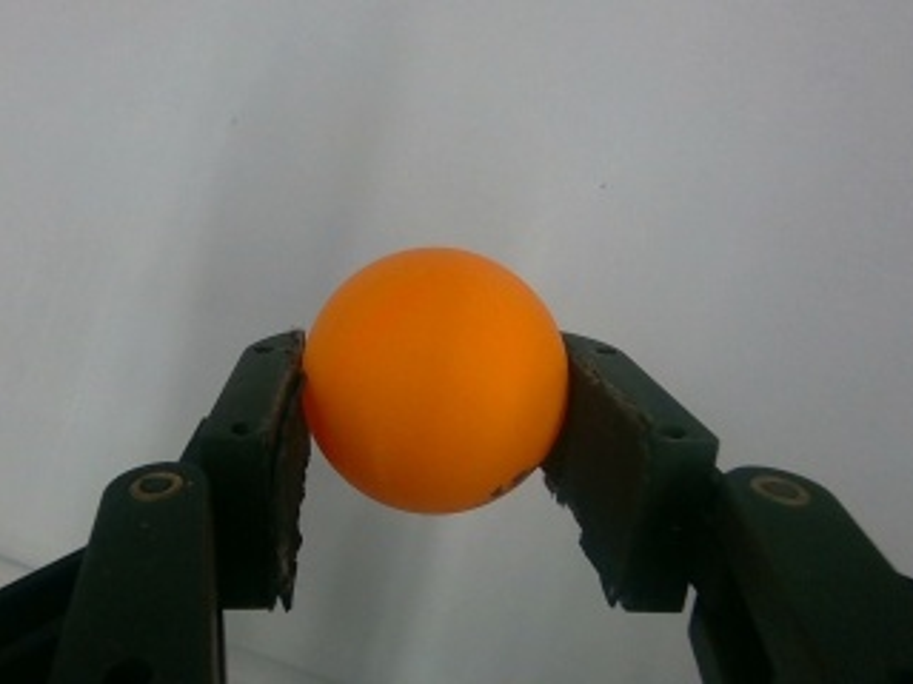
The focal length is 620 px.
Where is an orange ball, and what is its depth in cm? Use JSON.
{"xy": [435, 357], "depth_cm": 7.5}
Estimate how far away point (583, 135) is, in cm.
19.8
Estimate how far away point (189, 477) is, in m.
0.067
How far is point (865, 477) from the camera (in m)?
0.174
